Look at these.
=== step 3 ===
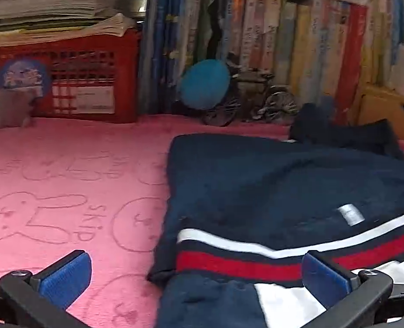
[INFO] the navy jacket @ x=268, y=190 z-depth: 273 mm
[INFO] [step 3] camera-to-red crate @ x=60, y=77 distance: 431 mm
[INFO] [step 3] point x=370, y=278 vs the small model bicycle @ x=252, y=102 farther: the small model bicycle @ x=252, y=102
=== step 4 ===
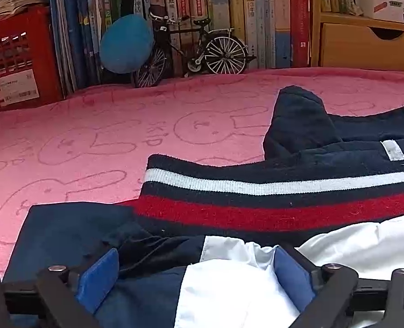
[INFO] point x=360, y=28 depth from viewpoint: 406 mm
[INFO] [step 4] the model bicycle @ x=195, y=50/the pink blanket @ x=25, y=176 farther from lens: the model bicycle
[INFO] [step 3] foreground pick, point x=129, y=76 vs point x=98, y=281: point x=98, y=281
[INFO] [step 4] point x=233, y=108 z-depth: 333 mm
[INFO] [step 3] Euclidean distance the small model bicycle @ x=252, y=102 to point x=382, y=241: 313 mm
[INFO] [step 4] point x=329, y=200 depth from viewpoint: 158 mm
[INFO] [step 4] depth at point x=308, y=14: 402 mm
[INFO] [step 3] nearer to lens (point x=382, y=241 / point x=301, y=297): point x=301, y=297
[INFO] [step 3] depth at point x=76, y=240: 236 mm
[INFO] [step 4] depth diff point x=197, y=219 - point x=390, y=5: -234 mm
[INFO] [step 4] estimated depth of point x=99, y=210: 165 mm
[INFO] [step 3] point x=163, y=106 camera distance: 481 mm
